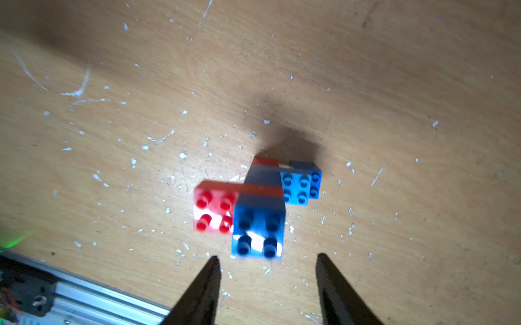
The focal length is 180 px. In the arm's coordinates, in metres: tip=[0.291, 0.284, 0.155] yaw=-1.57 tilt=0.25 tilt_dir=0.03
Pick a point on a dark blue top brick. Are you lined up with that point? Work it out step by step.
Dark blue top brick: pixel (258, 231)
Going straight down, the gripper lands at: (264, 249)
Error right in the image ≈ -0.004 m
Error up in the image ≈ 0.009 m
Image right, in the arm's axes = (cos(yaw), sin(yaw)) = (cos(-1.57), sin(-1.57)) = (0.001, -1.000)
Image up, in the arm's axes = (-sin(yaw), cos(yaw)) = (1.000, 0.001)
Move = error right × image right + error up × image up = -0.004 × (0.001, -1.000) + 0.009 × (1.000, 0.001) = (0.009, 0.004) m
Target = tip + move = (0.291, 0.284) + (0.009, 0.004) = (0.300, 0.288) m
Distance to move = √(0.009² + 0.004²) = 0.010 m
Lined up (within 0.02 m)? 0.010 < 0.02, so yes
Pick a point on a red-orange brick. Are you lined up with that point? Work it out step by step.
Red-orange brick: pixel (214, 207)
Going straight down, the gripper lands at: (264, 249)
Error right in the image ≈ -0.035 m
Error up in the image ≈ 0.014 m
Image right, in the arm's axes = (cos(yaw), sin(yaw)) = (cos(-1.57), sin(-1.57)) = (0.001, -1.000)
Image up, in the arm's axes = (-sin(yaw), cos(yaw)) = (1.000, 0.001)
Move = error right × image right + error up × image up = -0.035 × (0.001, -1.000) + 0.014 × (1.000, 0.001) = (0.014, 0.035) m
Target = tip + move = (0.291, 0.284) + (0.014, 0.035) = (0.305, 0.319) m
Distance to move = √(0.014² + 0.035²) = 0.038 m
Lined up (within 0.02 m)? 0.038 ≥ 0.02, so no
